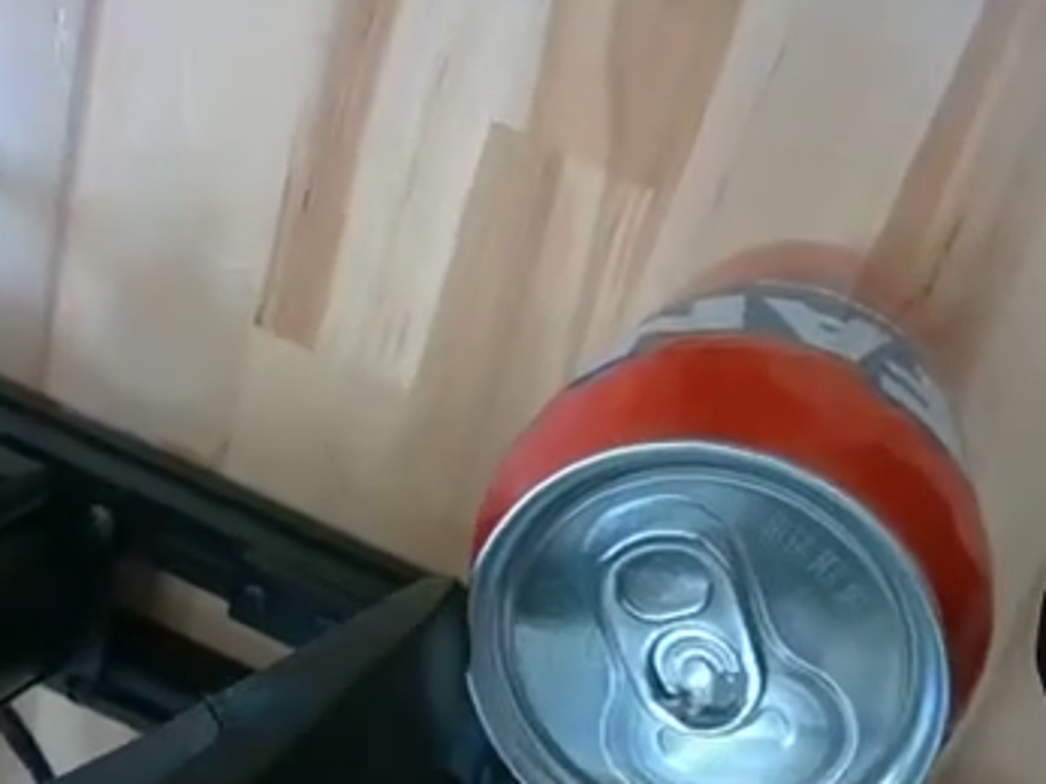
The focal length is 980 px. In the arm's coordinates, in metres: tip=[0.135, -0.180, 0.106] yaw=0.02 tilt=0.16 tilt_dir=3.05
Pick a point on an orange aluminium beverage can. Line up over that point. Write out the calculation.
Orange aluminium beverage can: pixel (730, 640)
Where the gripper would land: (756, 622)
Error right in the picture ≈ -0.003 m
Error up in the picture ≈ 0.000 m
Picture right, in the arm's axes = (cos(yaw), sin(yaw)) = (cos(0.02), sin(0.02)) = (1.000, 0.020)
Picture up, in the arm's axes = (-sin(yaw), cos(yaw)) = (-0.020, 1.000)
Move = error right · picture right + error up · picture up = -0.003 · (1.000, 0.020) + 0.000 · (-0.020, 1.000) = (-0.003, 0.000) m
Goal = tip + move = (0.135, -0.180) + (-0.003, 0.000) = (0.132, -0.180) m
Length of the move = √((-0.003)² + 0.000²) = 0.003 m
Lined up before the move (within 0.02 m)? 0.003 < 0.02, so yes
